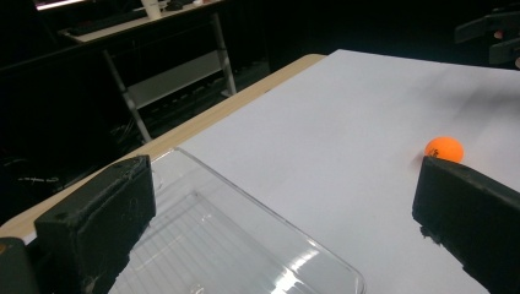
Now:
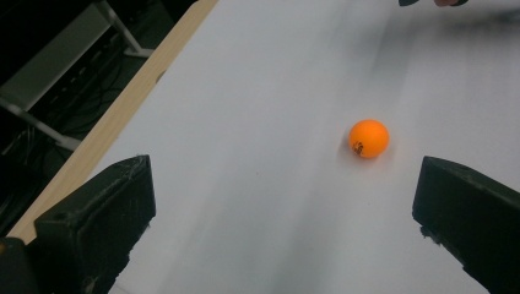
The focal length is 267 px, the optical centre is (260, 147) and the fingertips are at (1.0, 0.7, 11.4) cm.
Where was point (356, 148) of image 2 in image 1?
[431, 155]
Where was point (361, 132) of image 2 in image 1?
[437, 143]
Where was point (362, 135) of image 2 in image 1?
[438, 145]
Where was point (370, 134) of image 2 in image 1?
[447, 145]
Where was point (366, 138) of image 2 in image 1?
[442, 148]
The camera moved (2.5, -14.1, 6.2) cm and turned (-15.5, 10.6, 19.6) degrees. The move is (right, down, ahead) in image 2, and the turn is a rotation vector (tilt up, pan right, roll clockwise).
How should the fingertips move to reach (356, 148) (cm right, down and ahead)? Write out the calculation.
Match in image 1: (431, 155)
Lens distortion: small
With the camera's turn undone = (431, 155) rotated by (15.5, -10.6, -19.6) degrees = (357, 37)
Shift in y = 37 - 148 = -111 px
Pixels from centre = 37 - 147 = -110 px
Depth = (focal length * move down - pixels from centre * move ahead) / shift = (267 * (-14.1) - (-110) * 6.2) / (-111) = (-3764.7 - (-682)) / (-111) = -3082.7 / (-111) = 27.8 cm
Right of the camera = (x - centre x) * depth / focal length = (356 - 260) * 27.8 / 267 = 10.0 cm
Down from the camera = (y - centre y) * depth / focal length = (148 - 147) * 27.8 / 267 = 0.1 cm
From the fingertips = (right, down, depth) - fingertips = (10.0, 0.1, 27.8) - (1.0, 0.7, 11.4) = (9.0, -0.6, 16.4) cm
Is that point where the fingertips would close? no
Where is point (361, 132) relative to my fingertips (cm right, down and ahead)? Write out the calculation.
Match in image 1: (437, 143)
Lens distortion: small
With the camera's turn undone = (437, 143) rotated by (15.5, -10.6, -19.6) degrees = (360, 23)
Shift in y = 23 - 132 = -109 px
Pixels from centre = 23 - 147 = -124 px
Depth = (focal length * move down - pixels from centre * move ahead) / shift = (267 * (-14.1) - (-124) * 6.2) / (-109) = (-3764.7 - (-768.8)) / (-109) = -2995.9 / (-109) = 27.5 cm
Right of the camera = (x - centre x) * depth / focal length = (361 - 260) * 27.5 / 267 = 10.4 cm
Down from the camera = (y - centre y) * depth / focal length = (132 - 147) * 27.5 / 267 = -1.5 cm
From the fingertips = (right, down, depth) - fingertips = (10.4, -1.5, 27.5) - (1.0, 0.7, 11.4) = (9.4, -2.2, 16.1) cm
Is that point where the fingertips would close? no
